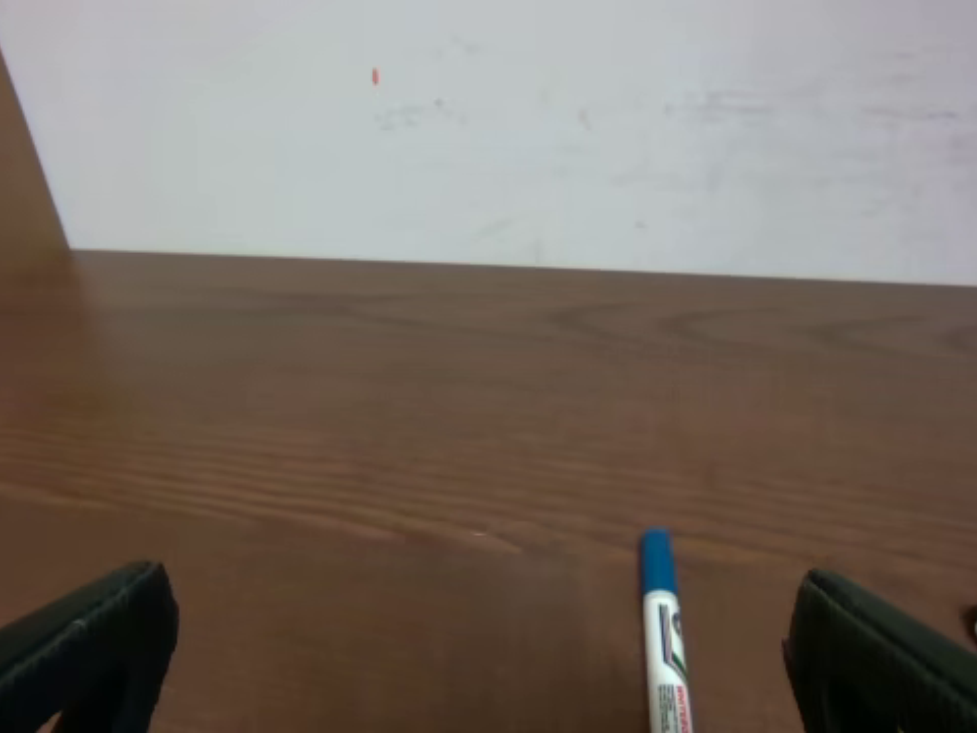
tip-to-blue-capped marker offset (cm):
7.3 right / 13.7 down / 10.4 forward
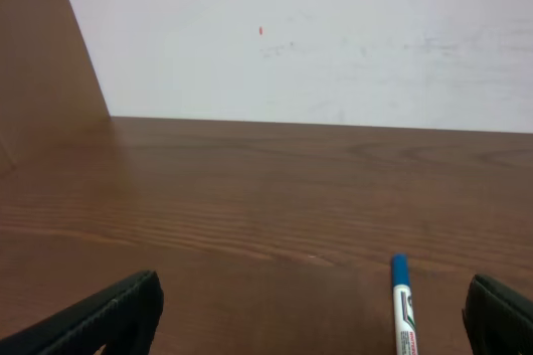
tip-to-blue-capped marker offset (cm):
7.3 right / 13.8 down / 10.4 forward
